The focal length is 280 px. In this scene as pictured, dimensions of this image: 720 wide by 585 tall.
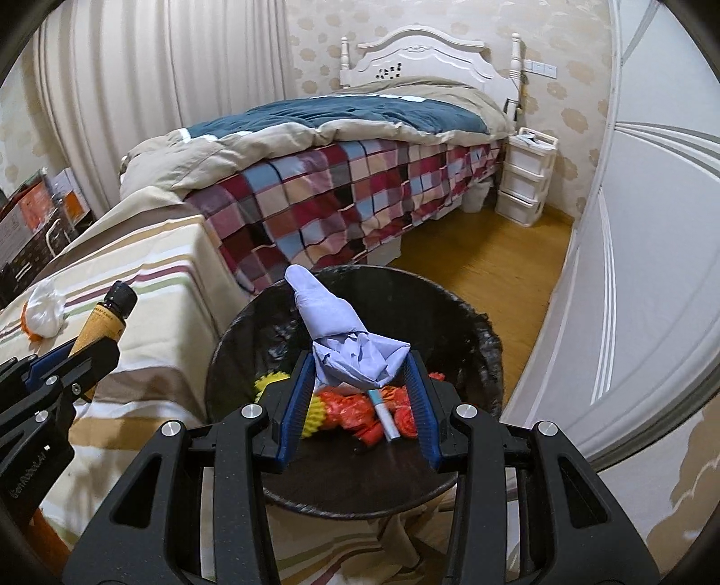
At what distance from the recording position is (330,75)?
203.7 centimetres

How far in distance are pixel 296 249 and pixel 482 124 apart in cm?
111.5

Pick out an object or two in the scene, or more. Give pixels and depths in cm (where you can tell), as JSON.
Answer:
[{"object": "small white tube", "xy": [387, 416], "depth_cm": 29.0}, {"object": "bottle", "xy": [106, 317]}, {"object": "black bin", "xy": [473, 342], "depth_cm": 26.0}, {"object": "crumpled pale purple paper", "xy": [347, 333], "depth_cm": 11.7}]

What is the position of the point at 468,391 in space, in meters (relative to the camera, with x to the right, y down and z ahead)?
(0.111, 0.105, 0.260)

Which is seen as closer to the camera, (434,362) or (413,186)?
(434,362)

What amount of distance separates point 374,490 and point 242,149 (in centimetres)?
57.6

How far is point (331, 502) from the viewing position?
0.157m

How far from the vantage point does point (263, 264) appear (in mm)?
592

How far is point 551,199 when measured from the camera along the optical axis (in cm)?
153.9

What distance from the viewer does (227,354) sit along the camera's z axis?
25.4 cm

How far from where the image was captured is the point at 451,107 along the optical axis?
3.525 feet

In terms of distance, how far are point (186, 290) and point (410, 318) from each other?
0.815ft

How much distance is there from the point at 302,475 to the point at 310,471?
0.013m

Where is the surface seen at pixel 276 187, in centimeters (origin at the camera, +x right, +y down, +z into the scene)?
(-17.7, -21.7, 54.0)

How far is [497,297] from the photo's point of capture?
1075 mm

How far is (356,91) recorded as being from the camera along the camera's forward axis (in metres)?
1.766

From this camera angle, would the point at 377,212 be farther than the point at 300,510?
Yes

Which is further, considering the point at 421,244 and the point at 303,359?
the point at 421,244
